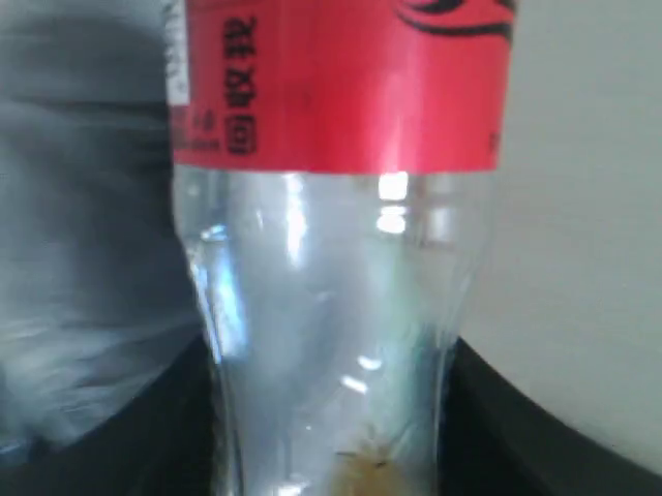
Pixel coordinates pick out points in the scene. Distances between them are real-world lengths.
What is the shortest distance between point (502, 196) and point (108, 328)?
0.282m

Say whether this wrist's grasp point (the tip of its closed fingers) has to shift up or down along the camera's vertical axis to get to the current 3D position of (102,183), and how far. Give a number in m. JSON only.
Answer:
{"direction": "up", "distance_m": 0.059}

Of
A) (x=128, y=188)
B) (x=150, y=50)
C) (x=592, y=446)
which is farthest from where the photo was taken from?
(x=128, y=188)

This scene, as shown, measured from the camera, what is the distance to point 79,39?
263mm

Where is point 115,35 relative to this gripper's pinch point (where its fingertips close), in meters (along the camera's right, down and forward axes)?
(-0.109, -0.130, 0.143)

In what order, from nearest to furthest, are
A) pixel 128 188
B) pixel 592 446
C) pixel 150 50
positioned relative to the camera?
pixel 592 446 → pixel 150 50 → pixel 128 188

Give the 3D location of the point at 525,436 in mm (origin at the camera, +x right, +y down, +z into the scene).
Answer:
(28, 30, 73)

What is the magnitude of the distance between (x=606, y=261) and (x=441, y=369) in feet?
0.969

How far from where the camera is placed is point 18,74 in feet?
0.897

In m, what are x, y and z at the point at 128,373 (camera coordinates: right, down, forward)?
(-0.116, 0.085, 0.296)

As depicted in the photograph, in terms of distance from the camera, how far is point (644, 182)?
33.2 centimetres

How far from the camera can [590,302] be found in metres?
0.348

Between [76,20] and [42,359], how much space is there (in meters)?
0.175

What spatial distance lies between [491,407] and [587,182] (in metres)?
0.314

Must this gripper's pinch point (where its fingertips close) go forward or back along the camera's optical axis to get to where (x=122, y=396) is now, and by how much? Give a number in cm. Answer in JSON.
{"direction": "forward", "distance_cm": 17.1}

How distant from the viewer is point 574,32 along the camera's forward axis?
356mm

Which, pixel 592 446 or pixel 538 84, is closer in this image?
pixel 592 446

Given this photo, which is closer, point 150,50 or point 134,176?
point 150,50

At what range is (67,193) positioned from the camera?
0.306 meters

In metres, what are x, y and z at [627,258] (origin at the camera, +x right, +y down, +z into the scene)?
(0.194, 0.021, 0.336)

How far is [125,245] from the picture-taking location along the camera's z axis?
32.4 centimetres

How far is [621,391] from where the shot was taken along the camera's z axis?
33.5 cm

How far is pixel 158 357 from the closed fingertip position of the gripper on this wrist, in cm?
21.7

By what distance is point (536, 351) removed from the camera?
36.7 cm

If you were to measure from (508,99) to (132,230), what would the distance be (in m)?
0.280

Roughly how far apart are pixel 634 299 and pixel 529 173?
10.8cm

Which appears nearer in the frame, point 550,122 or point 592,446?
point 592,446
